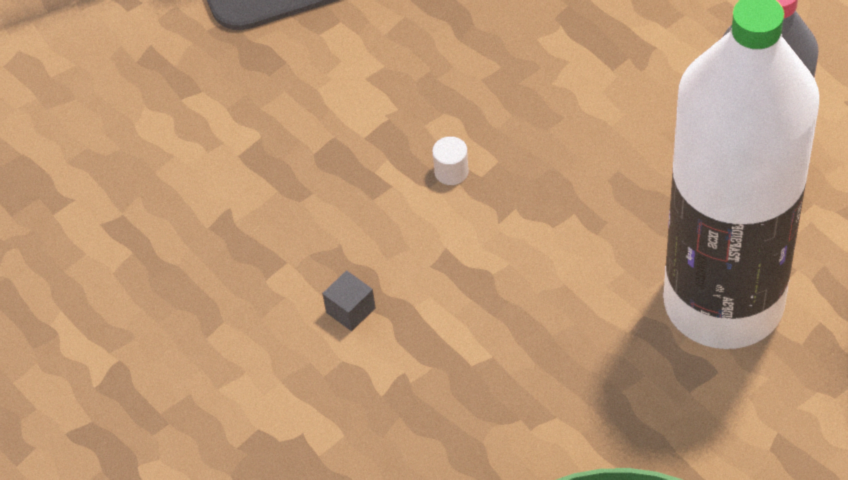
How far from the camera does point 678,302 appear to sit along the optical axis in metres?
1.368

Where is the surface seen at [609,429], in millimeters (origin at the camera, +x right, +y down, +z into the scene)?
(130, 133, 1350)

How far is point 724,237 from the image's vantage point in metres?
1.270

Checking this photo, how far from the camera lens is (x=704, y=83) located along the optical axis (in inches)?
46.95

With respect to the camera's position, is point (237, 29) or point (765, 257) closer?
point (765, 257)

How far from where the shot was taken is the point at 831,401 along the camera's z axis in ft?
4.436

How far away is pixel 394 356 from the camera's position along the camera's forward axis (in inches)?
54.93

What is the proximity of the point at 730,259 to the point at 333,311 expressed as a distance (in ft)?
0.979

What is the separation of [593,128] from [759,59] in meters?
0.348

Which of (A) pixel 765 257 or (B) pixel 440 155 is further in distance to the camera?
(B) pixel 440 155

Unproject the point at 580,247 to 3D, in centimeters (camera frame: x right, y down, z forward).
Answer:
(11.7, 0.6, 144.0)

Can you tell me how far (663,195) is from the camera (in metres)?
1.462

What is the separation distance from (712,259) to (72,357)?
0.472 metres

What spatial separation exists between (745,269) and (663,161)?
0.202 m

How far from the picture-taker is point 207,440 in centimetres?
136.5

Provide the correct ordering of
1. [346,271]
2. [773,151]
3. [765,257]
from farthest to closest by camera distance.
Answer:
[346,271], [765,257], [773,151]

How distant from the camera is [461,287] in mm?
1426
